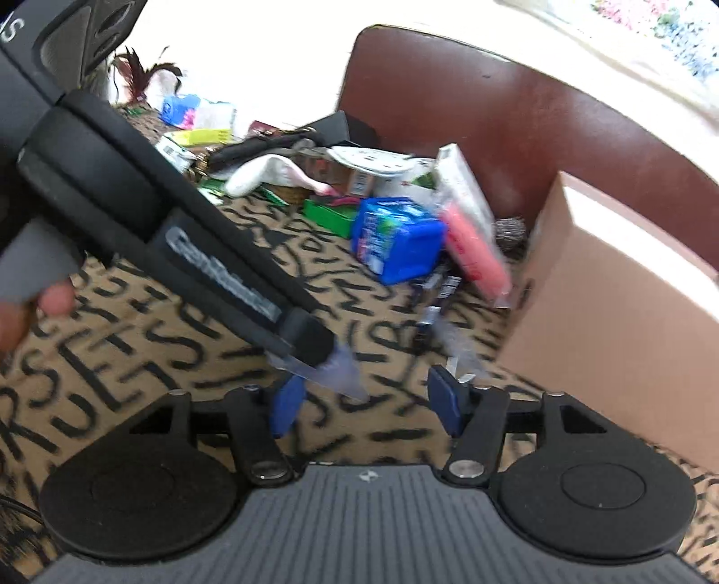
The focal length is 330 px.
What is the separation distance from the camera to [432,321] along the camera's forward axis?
236 mm

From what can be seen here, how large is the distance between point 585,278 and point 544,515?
173 millimetres

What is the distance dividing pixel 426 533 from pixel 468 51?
501mm

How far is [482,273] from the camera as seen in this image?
0.913 ft

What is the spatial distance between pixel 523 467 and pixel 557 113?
0.45 m

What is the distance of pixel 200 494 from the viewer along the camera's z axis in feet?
0.15

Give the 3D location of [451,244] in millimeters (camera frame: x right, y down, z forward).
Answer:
(71, -41, 282)

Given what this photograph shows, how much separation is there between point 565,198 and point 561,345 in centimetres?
11.4

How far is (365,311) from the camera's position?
23.8 cm

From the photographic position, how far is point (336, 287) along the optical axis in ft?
0.82

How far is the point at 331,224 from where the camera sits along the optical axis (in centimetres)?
31.9

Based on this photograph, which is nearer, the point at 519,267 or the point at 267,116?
the point at 519,267

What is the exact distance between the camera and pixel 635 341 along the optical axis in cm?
16.7

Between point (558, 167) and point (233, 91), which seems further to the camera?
point (233, 91)

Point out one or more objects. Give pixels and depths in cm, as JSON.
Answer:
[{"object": "box", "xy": [606, 314], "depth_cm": 17.3}]

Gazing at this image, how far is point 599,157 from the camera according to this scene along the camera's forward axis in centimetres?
33.7

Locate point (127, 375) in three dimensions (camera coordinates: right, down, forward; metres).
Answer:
(-0.126, 0.044, 0.138)

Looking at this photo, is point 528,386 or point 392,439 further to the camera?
point 528,386
